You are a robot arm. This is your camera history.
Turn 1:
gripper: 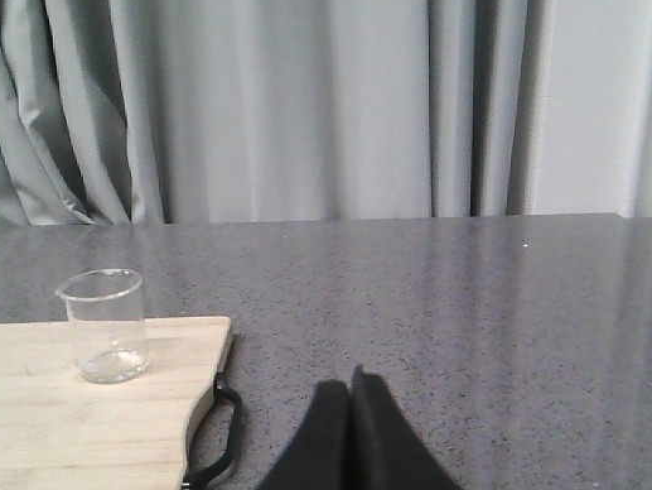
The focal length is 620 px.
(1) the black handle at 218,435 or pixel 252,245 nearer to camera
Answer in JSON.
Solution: {"estimate": "black handle at 218,435"}
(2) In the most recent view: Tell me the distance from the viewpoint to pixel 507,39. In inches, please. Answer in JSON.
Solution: {"estimate_in": 28.9}
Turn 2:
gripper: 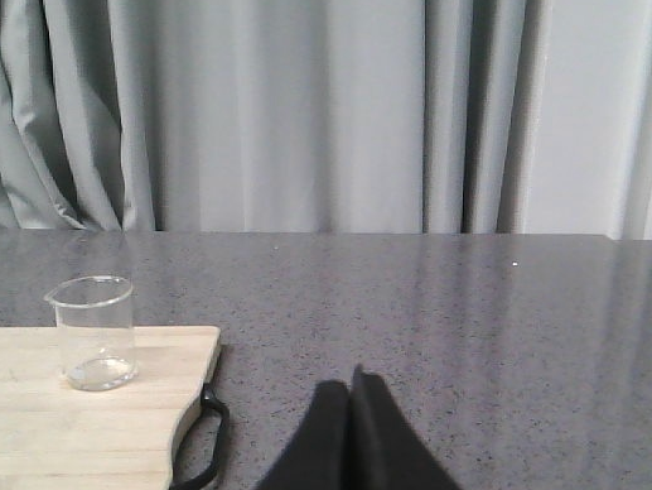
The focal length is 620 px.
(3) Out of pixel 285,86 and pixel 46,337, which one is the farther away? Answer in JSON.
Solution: {"estimate": "pixel 285,86"}
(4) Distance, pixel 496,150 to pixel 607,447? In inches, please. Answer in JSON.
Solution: {"estimate_in": 18.8}
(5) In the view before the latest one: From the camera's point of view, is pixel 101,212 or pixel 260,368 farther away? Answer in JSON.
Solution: {"estimate": "pixel 101,212"}
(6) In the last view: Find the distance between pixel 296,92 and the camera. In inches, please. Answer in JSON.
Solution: {"estimate_in": 29.8}
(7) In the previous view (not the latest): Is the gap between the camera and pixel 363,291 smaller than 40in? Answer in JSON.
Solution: {"estimate": true}
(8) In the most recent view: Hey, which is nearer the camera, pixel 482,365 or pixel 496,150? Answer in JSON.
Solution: {"estimate": "pixel 482,365"}
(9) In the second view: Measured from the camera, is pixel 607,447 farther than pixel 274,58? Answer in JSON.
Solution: {"estimate": false}
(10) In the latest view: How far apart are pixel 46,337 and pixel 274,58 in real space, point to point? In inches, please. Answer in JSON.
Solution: {"estimate_in": 16.6}
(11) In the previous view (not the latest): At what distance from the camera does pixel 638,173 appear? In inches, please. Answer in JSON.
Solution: {"estimate_in": 30.0}
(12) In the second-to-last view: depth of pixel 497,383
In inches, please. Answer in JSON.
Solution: {"estimate_in": 16.3}
